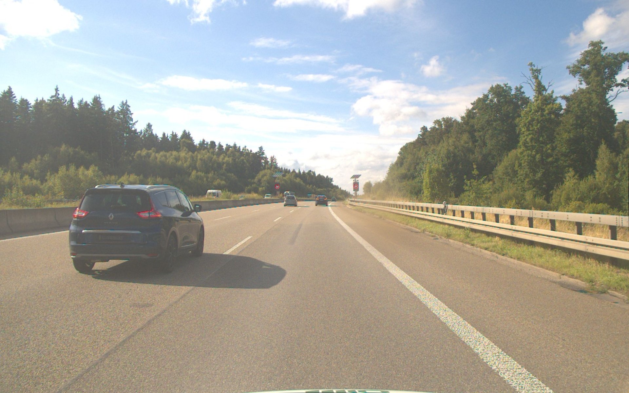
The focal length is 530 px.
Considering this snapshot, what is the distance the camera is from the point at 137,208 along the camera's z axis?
8.48 metres

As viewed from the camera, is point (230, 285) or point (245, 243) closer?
point (230, 285)

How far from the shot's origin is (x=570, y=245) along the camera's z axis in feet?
37.7

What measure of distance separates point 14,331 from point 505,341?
534 centimetres

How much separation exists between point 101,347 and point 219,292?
315cm

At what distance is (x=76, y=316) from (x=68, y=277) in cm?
335

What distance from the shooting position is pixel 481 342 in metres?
5.58

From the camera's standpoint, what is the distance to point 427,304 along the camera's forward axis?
24.7 ft

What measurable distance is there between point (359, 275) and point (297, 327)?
4.33 m

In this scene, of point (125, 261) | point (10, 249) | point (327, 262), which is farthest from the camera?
point (10, 249)

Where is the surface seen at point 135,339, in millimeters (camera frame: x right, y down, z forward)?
(-1921, 1458, 5518)

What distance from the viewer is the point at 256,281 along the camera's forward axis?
944 centimetres

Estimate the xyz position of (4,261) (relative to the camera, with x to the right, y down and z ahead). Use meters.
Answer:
(-6.94, 1.43, 11.65)

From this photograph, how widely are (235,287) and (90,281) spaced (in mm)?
2584

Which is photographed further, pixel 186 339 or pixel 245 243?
pixel 245 243

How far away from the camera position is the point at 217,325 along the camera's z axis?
623 cm

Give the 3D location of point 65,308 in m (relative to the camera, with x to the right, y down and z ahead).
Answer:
(-3.48, 1.50, 7.23)

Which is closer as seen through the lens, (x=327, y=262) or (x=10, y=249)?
(x=327, y=262)

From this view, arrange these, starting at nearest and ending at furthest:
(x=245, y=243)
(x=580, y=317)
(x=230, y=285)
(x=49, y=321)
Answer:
(x=49, y=321) → (x=580, y=317) → (x=230, y=285) → (x=245, y=243)

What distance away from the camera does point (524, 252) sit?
43.0 feet

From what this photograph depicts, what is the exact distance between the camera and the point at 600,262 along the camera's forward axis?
35.6ft

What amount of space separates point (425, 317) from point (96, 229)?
4.93 m

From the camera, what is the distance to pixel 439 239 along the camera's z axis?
19746mm
